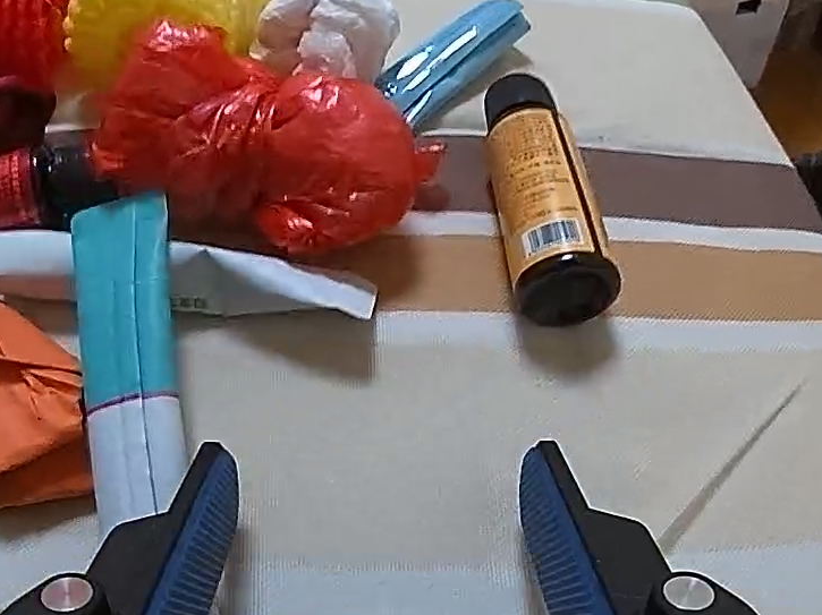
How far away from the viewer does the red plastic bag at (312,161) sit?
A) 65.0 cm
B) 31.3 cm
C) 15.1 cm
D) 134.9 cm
C

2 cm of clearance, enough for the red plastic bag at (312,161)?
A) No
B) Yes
A

